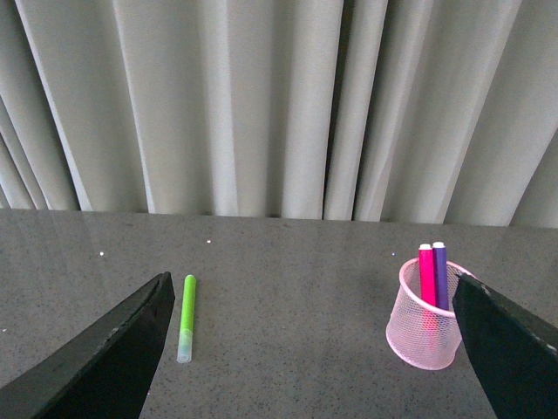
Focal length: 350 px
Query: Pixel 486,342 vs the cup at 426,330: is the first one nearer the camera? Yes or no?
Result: Yes
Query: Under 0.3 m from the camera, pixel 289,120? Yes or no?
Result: No
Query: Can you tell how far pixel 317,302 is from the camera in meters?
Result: 0.479
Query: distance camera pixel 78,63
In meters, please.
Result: 0.521
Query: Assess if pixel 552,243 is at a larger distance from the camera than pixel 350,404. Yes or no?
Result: Yes
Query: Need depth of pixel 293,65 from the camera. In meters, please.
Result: 0.532
